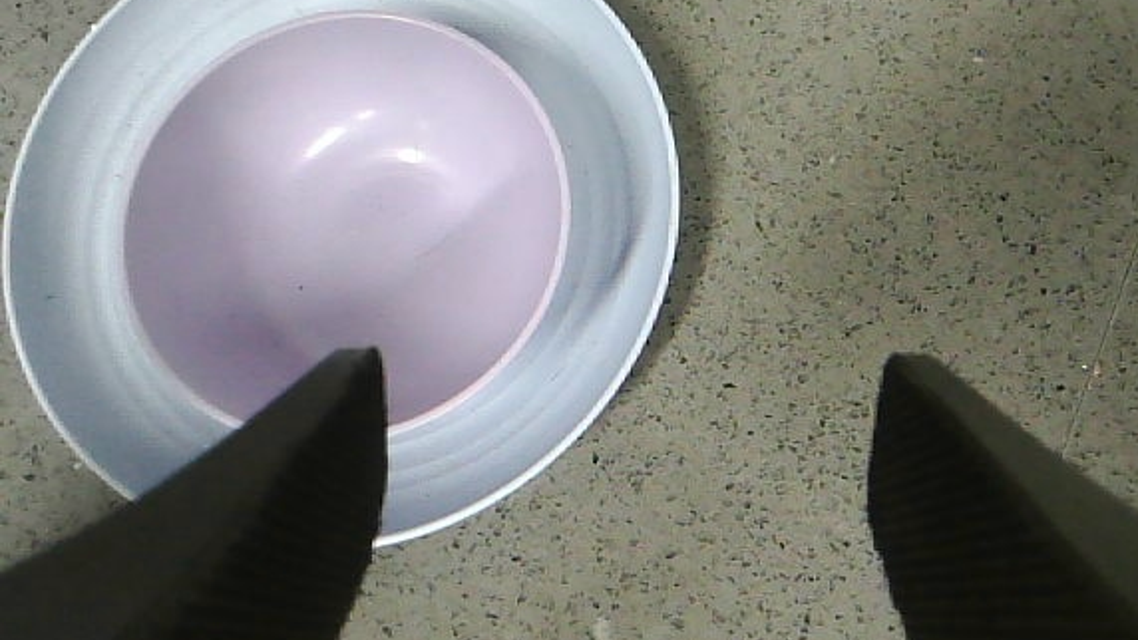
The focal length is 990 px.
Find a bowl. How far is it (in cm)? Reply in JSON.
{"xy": [170, 209], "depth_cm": 31.2}
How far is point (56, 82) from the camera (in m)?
0.351
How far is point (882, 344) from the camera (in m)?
0.346
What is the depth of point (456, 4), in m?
0.375
